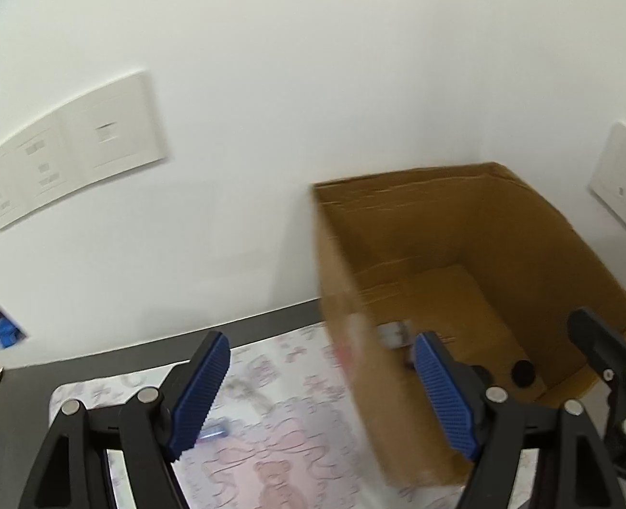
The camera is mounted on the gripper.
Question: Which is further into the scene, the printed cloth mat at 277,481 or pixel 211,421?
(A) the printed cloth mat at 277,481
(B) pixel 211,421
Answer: (B)

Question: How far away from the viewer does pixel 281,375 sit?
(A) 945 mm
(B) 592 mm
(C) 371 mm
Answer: (C)

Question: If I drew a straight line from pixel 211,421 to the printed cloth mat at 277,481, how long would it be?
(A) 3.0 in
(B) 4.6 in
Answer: (B)

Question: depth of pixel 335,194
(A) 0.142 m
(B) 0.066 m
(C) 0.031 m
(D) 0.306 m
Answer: (D)

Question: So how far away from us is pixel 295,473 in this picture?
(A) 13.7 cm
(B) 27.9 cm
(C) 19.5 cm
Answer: (B)

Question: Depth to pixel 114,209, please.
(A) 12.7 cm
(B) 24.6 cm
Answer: (B)

